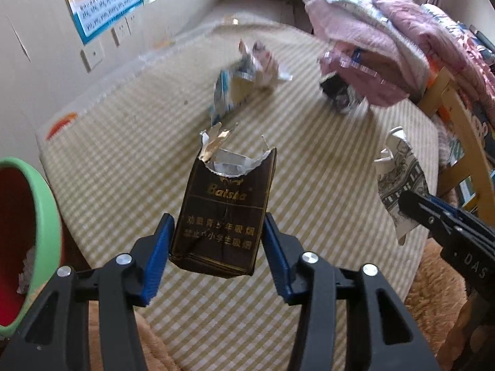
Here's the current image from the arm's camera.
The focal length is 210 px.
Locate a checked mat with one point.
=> (150, 168)
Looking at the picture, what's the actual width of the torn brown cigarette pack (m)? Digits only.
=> 0.044
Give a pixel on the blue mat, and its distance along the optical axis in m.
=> Not in frame
